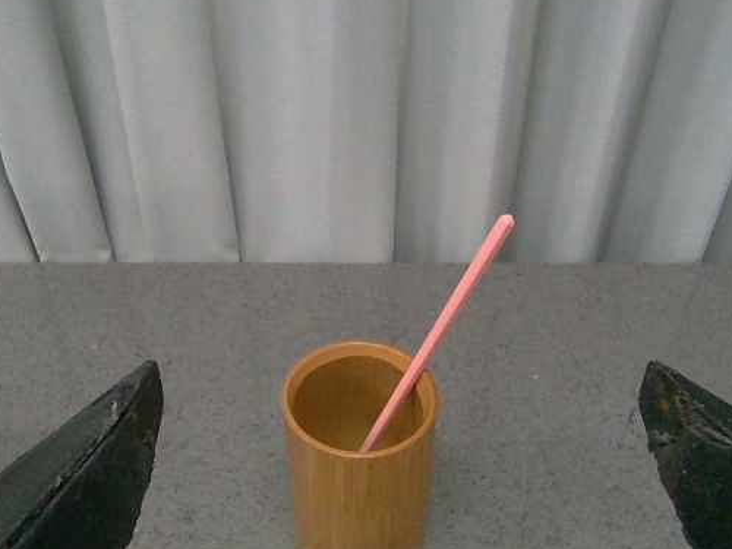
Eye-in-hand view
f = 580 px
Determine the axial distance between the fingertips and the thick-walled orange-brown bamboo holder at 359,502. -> 107 mm
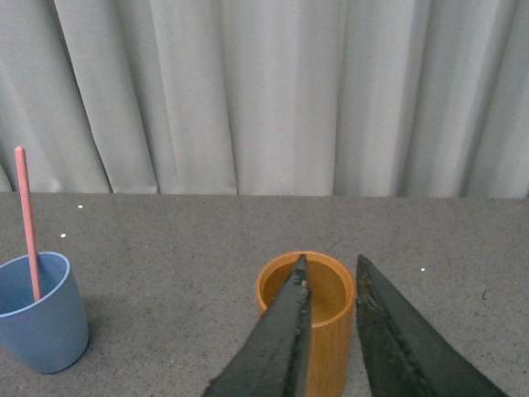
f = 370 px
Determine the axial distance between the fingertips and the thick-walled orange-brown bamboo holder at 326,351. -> 104 mm
